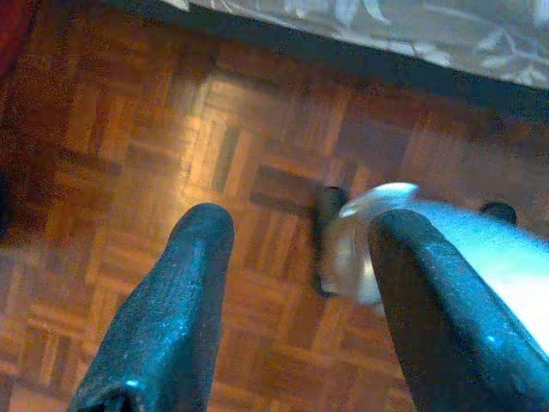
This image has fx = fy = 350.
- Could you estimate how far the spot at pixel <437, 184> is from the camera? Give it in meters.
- 0.640 m
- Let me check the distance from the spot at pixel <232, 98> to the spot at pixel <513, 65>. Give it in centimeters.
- 44.4 cm
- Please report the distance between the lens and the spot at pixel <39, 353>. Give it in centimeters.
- 76.8 cm
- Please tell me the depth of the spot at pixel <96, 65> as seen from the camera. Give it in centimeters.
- 67.4 cm
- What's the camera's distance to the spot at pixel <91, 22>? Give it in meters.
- 0.663 m
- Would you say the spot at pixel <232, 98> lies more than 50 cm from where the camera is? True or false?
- true
